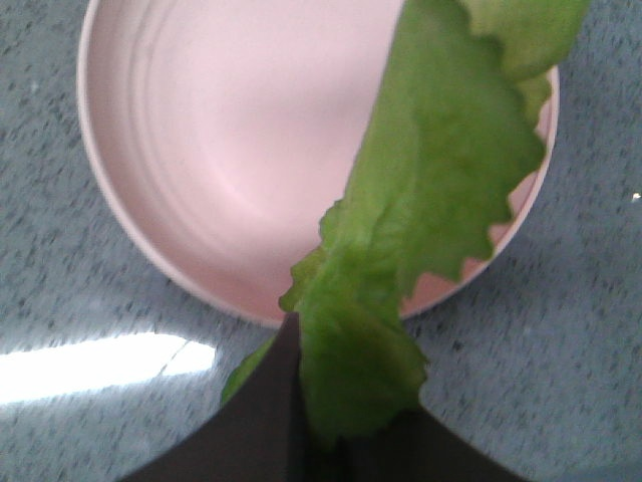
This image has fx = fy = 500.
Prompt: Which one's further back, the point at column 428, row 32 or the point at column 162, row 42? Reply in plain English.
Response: Probably the point at column 162, row 42.

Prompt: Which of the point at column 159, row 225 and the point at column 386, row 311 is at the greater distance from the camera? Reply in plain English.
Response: Probably the point at column 159, row 225.

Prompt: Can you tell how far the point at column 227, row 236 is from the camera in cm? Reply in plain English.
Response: 21.2cm, roughly.

